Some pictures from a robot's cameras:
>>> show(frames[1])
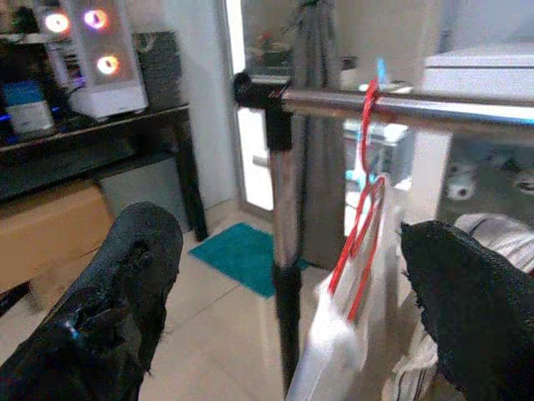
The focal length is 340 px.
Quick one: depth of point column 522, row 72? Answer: 50.1cm.
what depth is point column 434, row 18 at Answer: 88.0cm.
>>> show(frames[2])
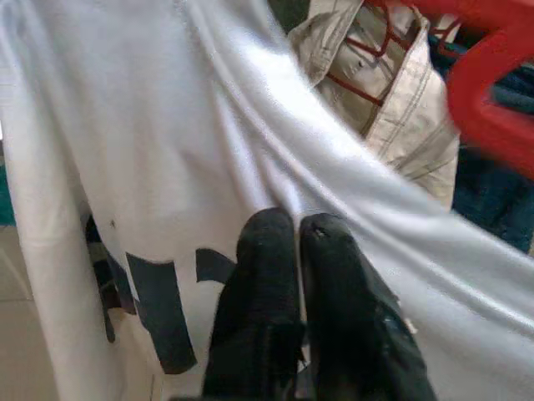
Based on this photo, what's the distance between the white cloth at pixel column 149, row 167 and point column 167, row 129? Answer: 2.0cm.
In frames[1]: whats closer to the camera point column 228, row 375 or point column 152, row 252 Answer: Point column 152, row 252.
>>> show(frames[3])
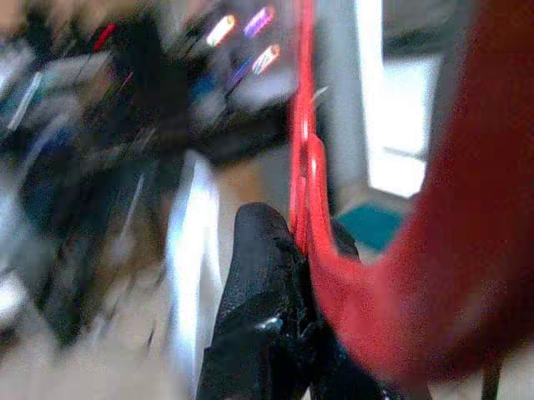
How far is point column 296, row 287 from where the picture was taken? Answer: 7.0cm.
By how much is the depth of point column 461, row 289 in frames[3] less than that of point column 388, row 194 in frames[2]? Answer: 4.9cm.
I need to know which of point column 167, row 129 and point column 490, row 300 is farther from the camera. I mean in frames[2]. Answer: Point column 167, row 129.
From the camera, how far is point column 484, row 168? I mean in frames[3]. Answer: 5.0cm.
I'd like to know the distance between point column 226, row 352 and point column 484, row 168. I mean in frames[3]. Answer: 5.3cm.
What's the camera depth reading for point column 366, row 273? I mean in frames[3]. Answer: 6.4cm.
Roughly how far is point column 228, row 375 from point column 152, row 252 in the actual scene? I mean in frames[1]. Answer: 105.5cm.
